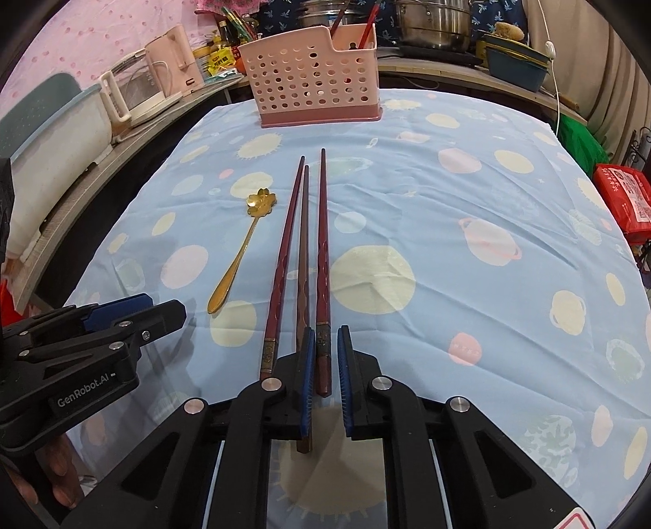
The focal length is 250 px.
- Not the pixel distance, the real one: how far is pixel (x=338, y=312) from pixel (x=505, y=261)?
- 4.8 inches
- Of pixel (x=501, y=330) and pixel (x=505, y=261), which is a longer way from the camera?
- pixel (x=505, y=261)
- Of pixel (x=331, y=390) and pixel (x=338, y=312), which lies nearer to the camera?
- pixel (x=331, y=390)
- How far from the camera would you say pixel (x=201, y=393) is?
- 5.0 inches
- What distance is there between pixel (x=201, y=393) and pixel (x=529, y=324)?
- 8.1 inches
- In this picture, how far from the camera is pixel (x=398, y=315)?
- 5.4 inches
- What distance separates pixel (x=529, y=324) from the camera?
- 4.6 inches
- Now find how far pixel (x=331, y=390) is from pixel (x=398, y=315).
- 2.2 inches
